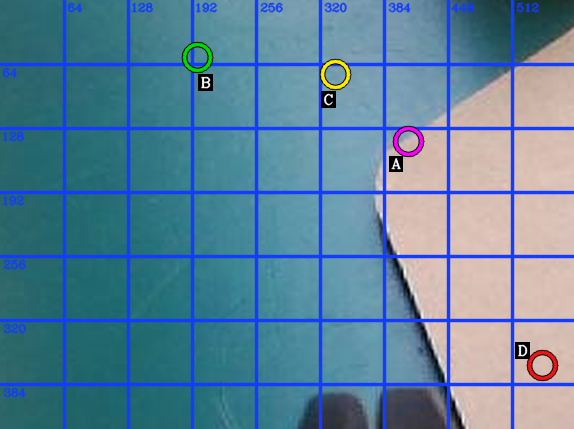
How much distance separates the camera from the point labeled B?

About 29.7 cm

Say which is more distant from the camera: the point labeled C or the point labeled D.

The point labeled C

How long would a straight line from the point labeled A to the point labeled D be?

About 6.9 cm

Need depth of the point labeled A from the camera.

About 27.9 cm

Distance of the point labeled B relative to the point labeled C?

About 3.9 cm

